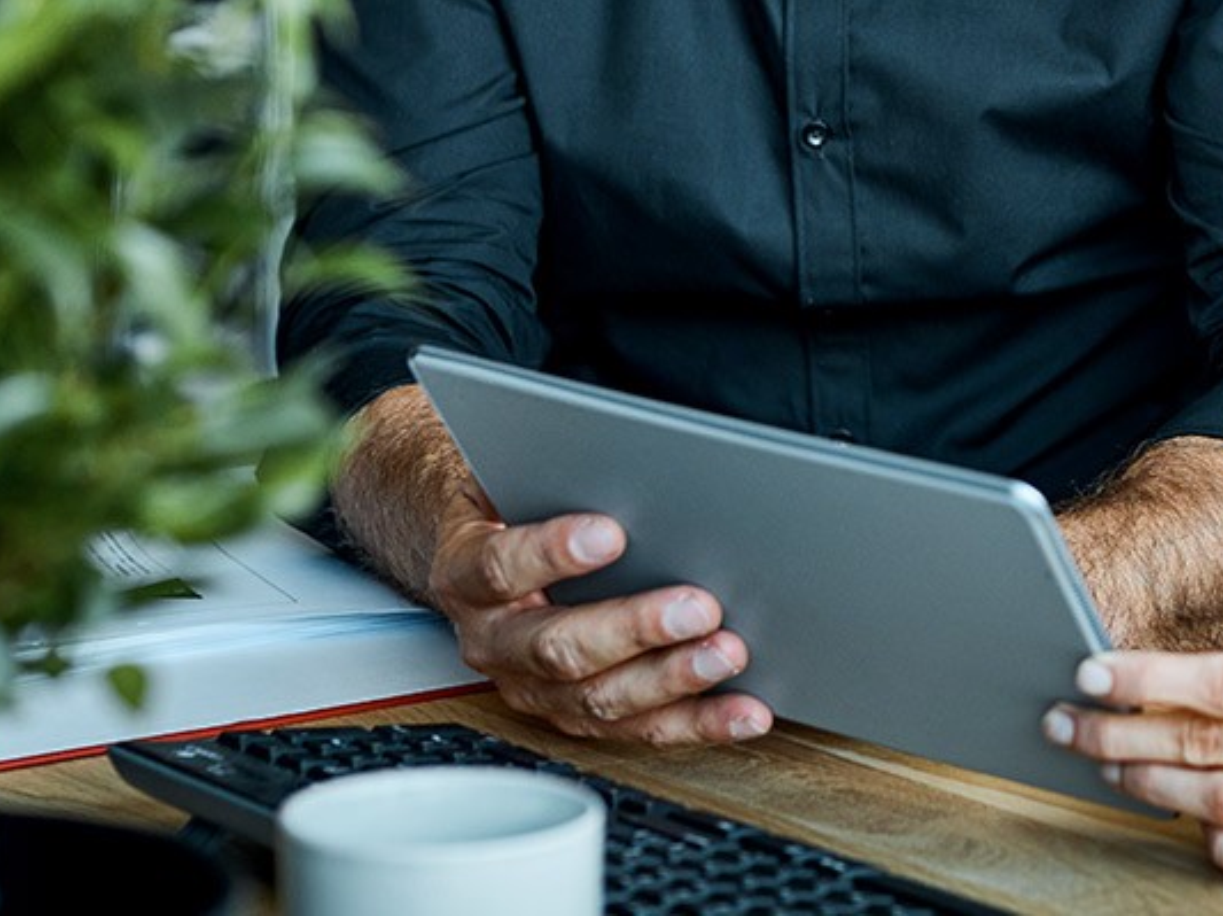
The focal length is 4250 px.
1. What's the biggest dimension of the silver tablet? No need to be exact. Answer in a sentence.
My estimate is 0.3 metres.
